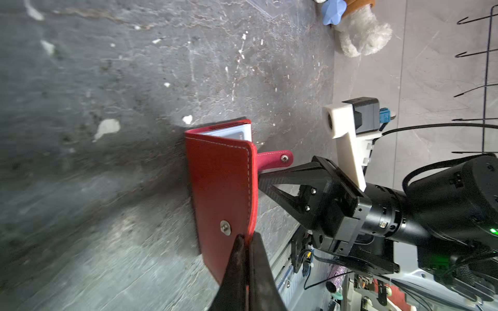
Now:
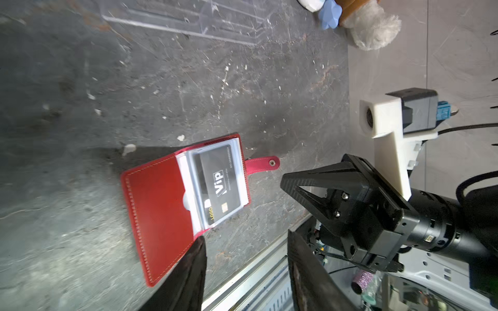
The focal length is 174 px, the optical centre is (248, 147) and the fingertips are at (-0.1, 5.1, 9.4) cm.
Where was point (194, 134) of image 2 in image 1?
[204, 117]
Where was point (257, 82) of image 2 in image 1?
[270, 64]
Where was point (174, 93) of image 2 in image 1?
[182, 50]
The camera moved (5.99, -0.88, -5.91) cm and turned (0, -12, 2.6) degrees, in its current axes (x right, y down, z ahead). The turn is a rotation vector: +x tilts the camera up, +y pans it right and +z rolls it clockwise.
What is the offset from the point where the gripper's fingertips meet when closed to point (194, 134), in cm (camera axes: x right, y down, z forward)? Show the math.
In image 1: (204, 117)
Lens distortion: small
Without the rotation = (204, 117) rotated by (0, 12, -2.6) degrees = (240, 119)
Disparity in x = 240 - 194 = 46 px
Pixels from centre = 240 - 248 = -8 px
Depth = (focal length * move right - pixels from centre * move ahead) / disparity = (174 * 5.99 - (-8) * (-5.91)) / 46 = (1042.26 - 47.28) / 46 = 994.98 / 46 = 21.6 cm
Right of the camera = (x - centre x) * depth / focal length = (194 - 248) * 21.6 / 174 = -6.7 cm
Down from the camera = (y - centre y) * depth / focal length = (134 - 147) * 21.6 / 174 = -1.6 cm
Offset = (right, down, depth) - fingertips = (-6.7, -1.6, 21.6) - (-0.1, 5.1, 9.4) = (-6.6, -6.7, 12.2) cm
Between the fingers? no
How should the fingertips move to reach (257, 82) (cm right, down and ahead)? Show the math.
In image 1: (270, 64)
Lens distortion: small
Without the rotation = (270, 64) rotated by (0, 12, -2.6) degrees = (305, 58)
Disparity in x = 305 - 257 = 48 px
Pixels from centre = 305 - 248 = 57 px
Depth = (focal length * move right - pixels from centre * move ahead) / disparity = (174 * 5.99 - 57 * (-5.91)) / 48 = (1042.26 - (-336.87)) / 48 = 1379.13 / 48 = 28.7 cm
Right of the camera ~ 1.4 cm
Down from the camera ~ -10.1 cm
Offset = (right, down, depth) - fingertips = (1.4, -10.1, 28.7) - (-0.1, 5.1, 9.4) = (1.5, -15.2, 19.3) cm
Between the fingers? no
